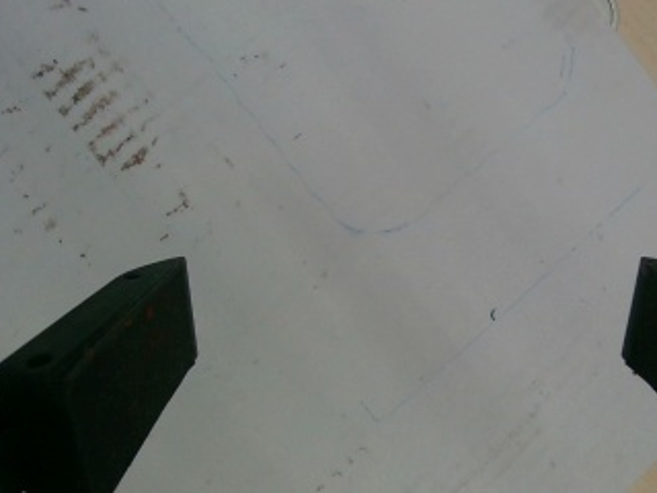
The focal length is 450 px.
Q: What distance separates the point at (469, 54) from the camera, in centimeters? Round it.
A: Roughly 25 centimeters from the viewpoint.
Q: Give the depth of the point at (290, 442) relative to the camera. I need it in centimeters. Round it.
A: Approximately 24 centimeters.
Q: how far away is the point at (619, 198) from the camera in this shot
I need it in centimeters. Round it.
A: That's 25 centimeters.
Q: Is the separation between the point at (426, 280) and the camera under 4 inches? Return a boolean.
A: False
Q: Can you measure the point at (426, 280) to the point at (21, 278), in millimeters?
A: Just about 210 millimeters.
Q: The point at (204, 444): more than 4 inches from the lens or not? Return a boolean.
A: True
